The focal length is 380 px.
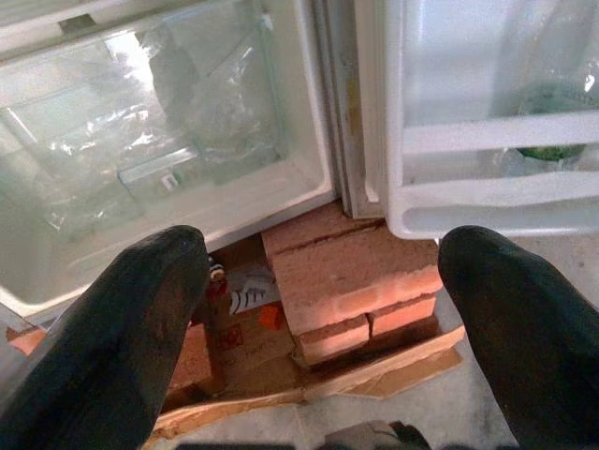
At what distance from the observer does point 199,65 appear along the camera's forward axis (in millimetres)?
422

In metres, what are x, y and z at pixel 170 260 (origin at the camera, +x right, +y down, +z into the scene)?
(-0.026, 0.007, 0.076)

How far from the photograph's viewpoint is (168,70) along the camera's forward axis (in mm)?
416

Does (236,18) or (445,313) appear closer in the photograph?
(236,18)

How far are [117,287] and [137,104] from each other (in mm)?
425

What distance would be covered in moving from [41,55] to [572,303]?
0.45 m

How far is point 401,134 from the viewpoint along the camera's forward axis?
27.7 cm

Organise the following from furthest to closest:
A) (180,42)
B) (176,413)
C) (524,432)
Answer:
(176,413) > (180,42) > (524,432)

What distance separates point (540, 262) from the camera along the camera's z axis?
0.237 ft

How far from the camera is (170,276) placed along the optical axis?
7.5 centimetres

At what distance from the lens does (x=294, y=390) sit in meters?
0.49

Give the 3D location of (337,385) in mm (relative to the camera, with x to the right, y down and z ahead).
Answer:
(48, 214, 503)

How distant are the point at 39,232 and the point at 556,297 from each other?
0.55m

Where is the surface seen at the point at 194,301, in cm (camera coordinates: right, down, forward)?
(-2.6, 1.9, 9.2)

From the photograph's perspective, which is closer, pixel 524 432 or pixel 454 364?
pixel 524 432

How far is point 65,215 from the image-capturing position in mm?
487

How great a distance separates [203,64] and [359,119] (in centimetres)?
19.3

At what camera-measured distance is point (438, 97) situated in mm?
335

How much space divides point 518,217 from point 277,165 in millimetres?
304

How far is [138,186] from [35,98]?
14.4 centimetres

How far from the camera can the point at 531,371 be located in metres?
0.07

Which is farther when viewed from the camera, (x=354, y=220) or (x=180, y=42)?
(x=354, y=220)

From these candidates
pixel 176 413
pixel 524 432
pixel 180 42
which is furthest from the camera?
pixel 176 413
